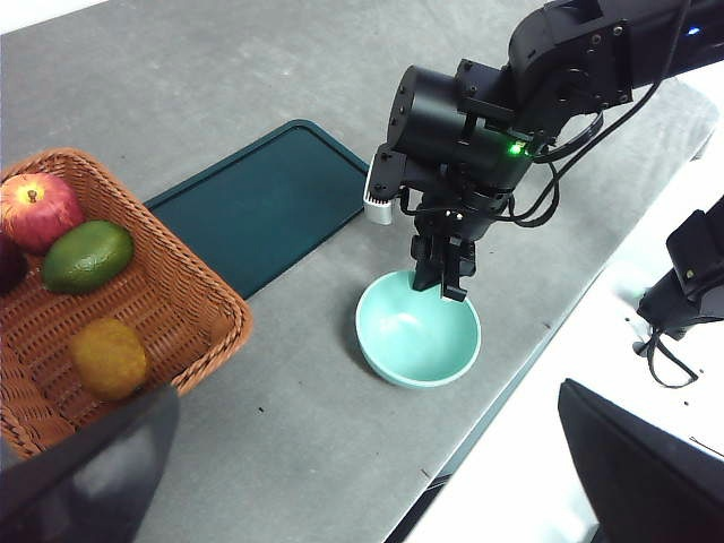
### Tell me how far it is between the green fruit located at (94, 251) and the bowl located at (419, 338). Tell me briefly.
About 317 mm apart.

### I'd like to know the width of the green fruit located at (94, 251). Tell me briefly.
56 mm wide.

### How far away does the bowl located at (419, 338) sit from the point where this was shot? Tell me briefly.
530 mm or so.

